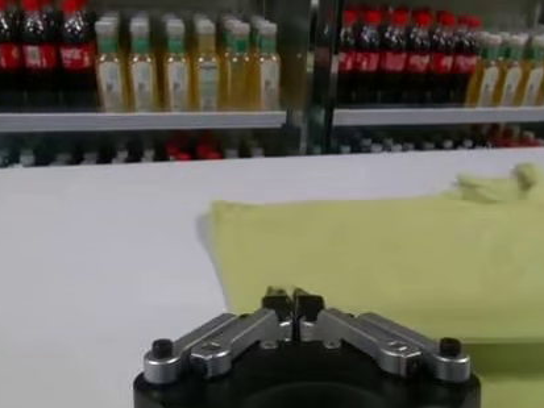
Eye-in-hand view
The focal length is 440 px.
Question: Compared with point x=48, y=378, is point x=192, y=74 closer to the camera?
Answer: nope

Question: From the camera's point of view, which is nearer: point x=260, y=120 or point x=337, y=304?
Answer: point x=337, y=304

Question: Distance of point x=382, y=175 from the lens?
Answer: 0.527 metres

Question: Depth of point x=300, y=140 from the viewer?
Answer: 1.010 metres

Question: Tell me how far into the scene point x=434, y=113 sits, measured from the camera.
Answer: 1.158 metres

